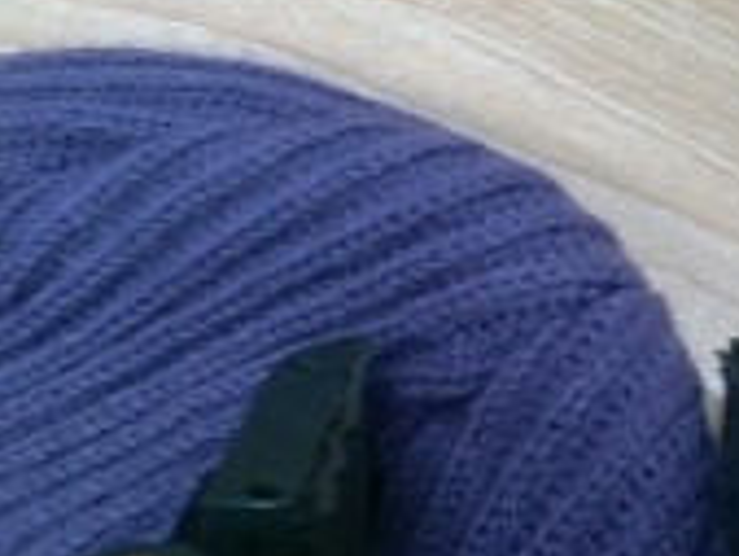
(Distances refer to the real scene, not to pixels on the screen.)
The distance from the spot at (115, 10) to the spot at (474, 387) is 9.2 centimetres.
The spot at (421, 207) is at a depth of 10.2 centimetres.
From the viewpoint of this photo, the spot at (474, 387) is 9.5 centimetres away.
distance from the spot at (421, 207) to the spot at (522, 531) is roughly 3.5 centimetres
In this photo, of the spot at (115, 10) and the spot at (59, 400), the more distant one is the spot at (115, 10).
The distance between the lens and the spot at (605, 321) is 9.3 centimetres.
